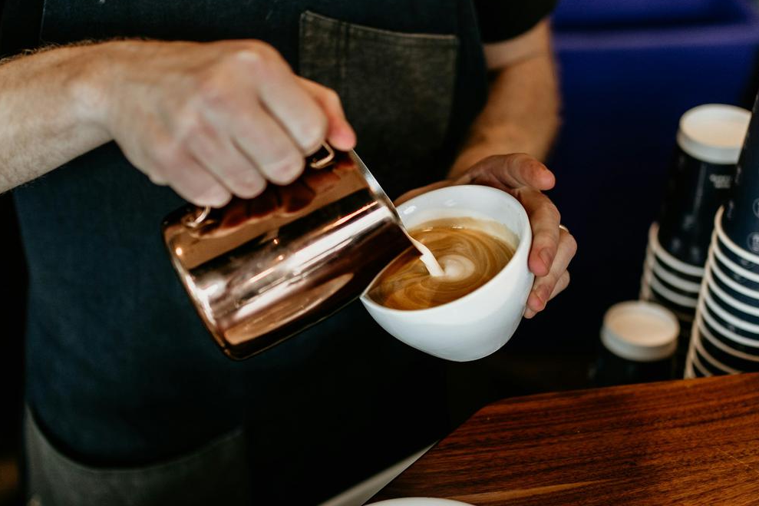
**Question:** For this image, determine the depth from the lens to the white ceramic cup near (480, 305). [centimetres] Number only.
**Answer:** 64.1

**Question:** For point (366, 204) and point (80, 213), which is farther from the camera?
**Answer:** point (80, 213)

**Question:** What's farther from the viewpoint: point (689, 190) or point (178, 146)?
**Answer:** point (689, 190)

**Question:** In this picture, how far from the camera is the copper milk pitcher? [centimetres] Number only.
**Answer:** 61.0

